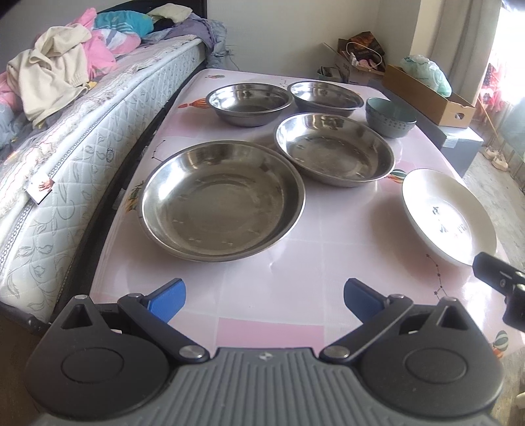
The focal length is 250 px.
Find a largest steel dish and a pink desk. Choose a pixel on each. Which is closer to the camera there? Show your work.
Largest steel dish: at (221, 200), depth ≈ 31.0 cm
Pink desk: at (322, 259), depth ≈ 26.3 cm
Depths: 26.3 < 31.0
Closer to the camera: pink desk
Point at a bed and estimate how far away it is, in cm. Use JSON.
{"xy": [75, 131], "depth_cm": 43.3}
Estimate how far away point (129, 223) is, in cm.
28.3
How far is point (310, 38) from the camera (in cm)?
150.2
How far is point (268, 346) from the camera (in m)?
0.203
